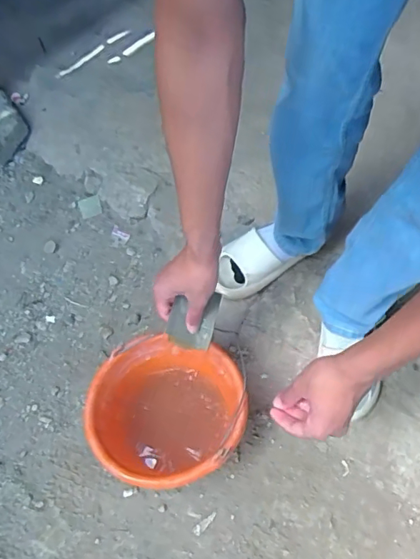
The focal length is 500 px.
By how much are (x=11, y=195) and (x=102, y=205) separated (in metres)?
0.206

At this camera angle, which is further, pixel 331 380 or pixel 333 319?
pixel 333 319

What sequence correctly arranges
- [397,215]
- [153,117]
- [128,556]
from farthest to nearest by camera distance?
[153,117]
[128,556]
[397,215]

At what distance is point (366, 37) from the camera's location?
531 millimetres

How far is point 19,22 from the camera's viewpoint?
1342 mm

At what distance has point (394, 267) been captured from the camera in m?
0.687

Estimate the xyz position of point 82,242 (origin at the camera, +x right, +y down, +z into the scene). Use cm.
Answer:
(-27.1, -7.7, 110.4)

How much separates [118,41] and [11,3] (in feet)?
0.936

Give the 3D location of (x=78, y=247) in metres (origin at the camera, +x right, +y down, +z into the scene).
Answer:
(-0.279, -0.066, 1.100)

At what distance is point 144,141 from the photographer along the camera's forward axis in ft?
3.895

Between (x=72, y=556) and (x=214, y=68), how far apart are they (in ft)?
2.466

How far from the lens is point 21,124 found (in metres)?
1.185

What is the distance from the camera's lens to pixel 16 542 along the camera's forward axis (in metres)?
0.802

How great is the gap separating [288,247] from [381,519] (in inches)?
19.99

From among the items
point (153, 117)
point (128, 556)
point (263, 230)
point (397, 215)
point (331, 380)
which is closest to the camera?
point (331, 380)

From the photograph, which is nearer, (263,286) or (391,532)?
(391,532)

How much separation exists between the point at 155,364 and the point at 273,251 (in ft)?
1.033

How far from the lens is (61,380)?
951 millimetres

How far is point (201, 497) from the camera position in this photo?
83.4cm

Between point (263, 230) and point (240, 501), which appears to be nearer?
point (240, 501)

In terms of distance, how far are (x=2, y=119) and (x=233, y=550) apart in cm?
100.0

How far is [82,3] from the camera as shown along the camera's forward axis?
1.394m

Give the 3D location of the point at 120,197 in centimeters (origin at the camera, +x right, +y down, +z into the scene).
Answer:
(-19.3, -17.4, 112.8)
